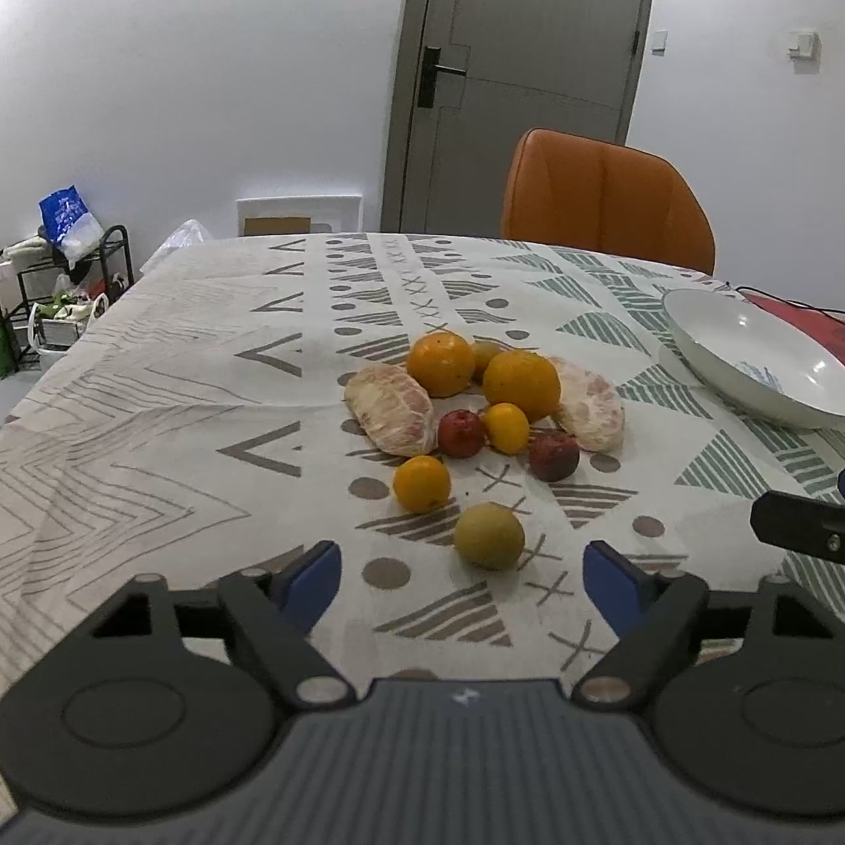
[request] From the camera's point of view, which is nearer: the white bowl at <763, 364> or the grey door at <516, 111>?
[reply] white bowl
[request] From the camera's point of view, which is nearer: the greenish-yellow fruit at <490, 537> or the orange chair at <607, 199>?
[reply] greenish-yellow fruit
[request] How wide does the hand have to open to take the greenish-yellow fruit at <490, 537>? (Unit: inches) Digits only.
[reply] 1.1
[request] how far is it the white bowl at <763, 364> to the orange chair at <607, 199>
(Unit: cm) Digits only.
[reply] 58.8
